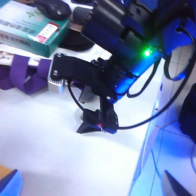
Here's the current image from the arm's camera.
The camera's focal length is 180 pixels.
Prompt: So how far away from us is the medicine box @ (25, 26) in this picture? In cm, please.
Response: 39.9

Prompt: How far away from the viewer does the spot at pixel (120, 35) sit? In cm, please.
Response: 24.0

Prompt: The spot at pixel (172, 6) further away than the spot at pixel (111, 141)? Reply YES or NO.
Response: NO

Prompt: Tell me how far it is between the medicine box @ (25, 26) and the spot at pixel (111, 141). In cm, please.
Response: 29.5

